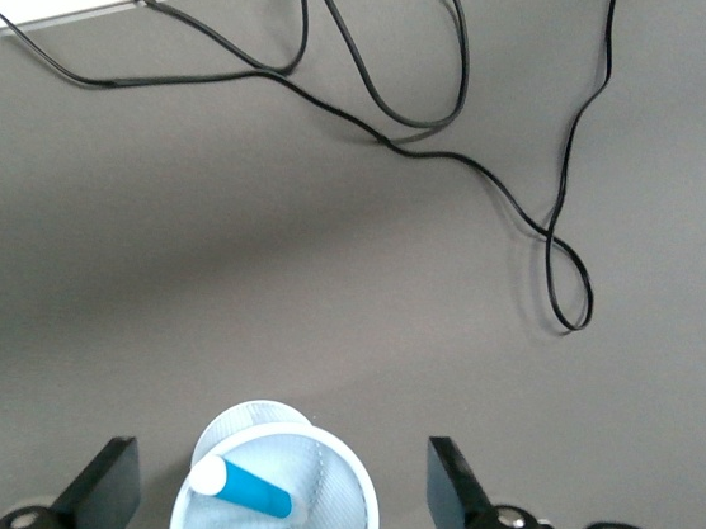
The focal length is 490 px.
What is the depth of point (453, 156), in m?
0.360
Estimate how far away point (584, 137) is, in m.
0.388
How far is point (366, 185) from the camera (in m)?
0.344
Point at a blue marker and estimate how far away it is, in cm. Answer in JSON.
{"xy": [219, 478], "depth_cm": 18.9}
